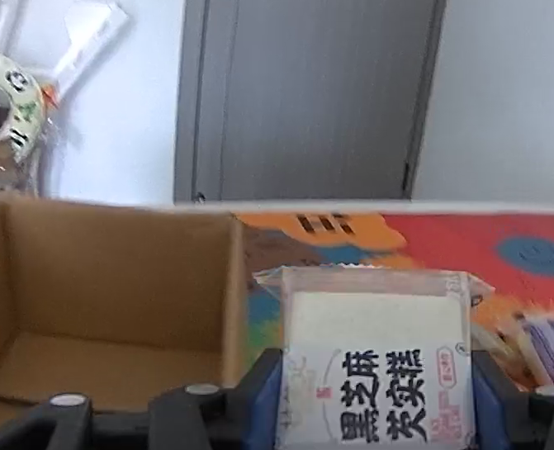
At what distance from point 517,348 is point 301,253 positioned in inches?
8.66

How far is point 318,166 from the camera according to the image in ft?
6.909

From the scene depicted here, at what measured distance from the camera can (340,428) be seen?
0.399ft

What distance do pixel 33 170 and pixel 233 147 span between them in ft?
2.161

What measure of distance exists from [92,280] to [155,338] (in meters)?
0.054

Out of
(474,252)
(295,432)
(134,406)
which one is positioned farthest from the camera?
(474,252)

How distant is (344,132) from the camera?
2072 mm

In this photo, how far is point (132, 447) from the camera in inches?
3.84

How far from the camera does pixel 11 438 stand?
3.46 inches

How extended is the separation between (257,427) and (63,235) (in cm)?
27.7

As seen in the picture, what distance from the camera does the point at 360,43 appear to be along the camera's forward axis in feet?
6.390

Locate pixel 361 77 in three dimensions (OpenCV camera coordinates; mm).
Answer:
(273, -493, 2000)

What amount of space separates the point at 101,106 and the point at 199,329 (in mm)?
1633

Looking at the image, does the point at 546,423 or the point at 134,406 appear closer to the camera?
the point at 546,423

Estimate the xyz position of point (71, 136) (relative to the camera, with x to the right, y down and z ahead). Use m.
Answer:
(-0.665, -0.276, 1.887)

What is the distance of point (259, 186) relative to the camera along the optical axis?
2095 mm

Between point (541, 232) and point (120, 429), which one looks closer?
point (120, 429)

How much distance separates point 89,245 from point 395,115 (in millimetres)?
1842

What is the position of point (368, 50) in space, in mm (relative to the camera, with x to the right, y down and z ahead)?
(293, -577, 1965)

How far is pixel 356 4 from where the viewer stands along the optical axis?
1.892m

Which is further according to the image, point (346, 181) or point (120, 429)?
point (346, 181)

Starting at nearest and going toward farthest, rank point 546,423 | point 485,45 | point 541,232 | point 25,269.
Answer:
point 546,423, point 25,269, point 541,232, point 485,45

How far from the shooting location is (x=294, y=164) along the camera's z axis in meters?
2.086
